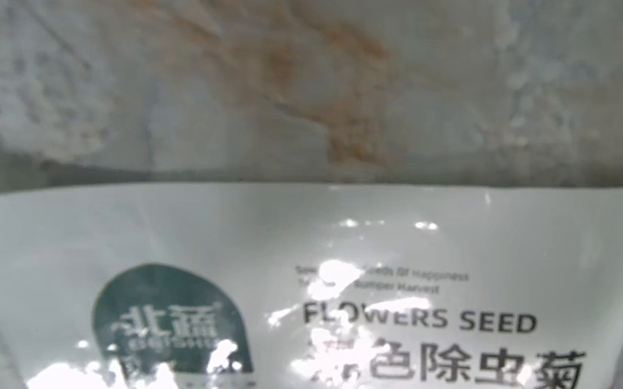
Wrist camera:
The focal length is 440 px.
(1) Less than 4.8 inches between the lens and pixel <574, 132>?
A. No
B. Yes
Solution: B
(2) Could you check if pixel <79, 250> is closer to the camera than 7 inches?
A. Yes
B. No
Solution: A
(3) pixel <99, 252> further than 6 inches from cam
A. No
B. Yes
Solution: A
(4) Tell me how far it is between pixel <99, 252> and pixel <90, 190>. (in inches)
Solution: 0.4 inches.
